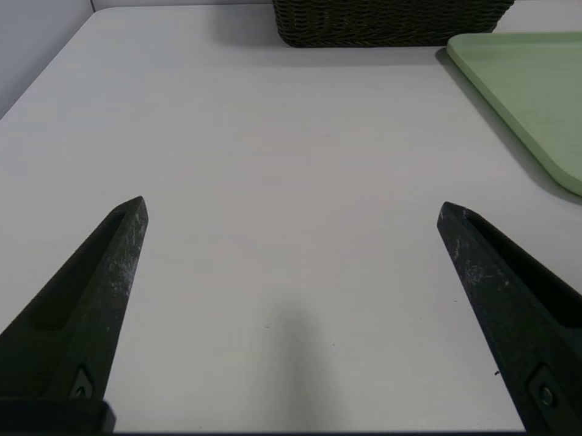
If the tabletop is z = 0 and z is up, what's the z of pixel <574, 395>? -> Roughly 10.1 centimeters
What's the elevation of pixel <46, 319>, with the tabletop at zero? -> Roughly 10.6 centimeters
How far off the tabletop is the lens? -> Roughly 17.2 centimeters
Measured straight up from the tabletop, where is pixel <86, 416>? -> Roughly 11.1 centimeters
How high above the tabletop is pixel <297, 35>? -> Roughly 1.6 centimeters
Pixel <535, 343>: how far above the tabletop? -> Roughly 9.8 centimeters
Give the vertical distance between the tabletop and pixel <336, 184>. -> Roughly 0.0 centimeters
